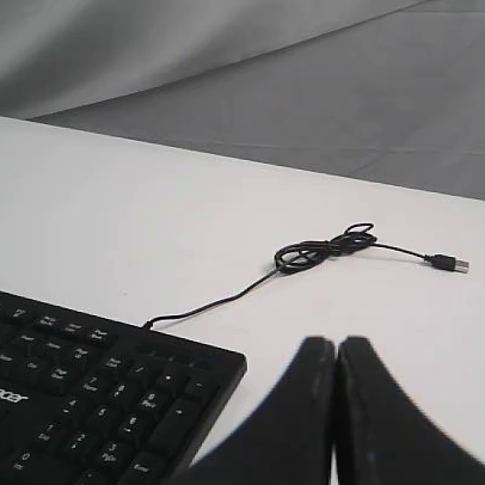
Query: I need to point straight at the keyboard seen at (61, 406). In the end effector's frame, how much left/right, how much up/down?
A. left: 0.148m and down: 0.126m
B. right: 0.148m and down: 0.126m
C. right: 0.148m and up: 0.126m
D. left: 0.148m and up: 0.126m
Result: A
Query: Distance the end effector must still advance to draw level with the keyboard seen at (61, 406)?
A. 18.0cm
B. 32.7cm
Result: A
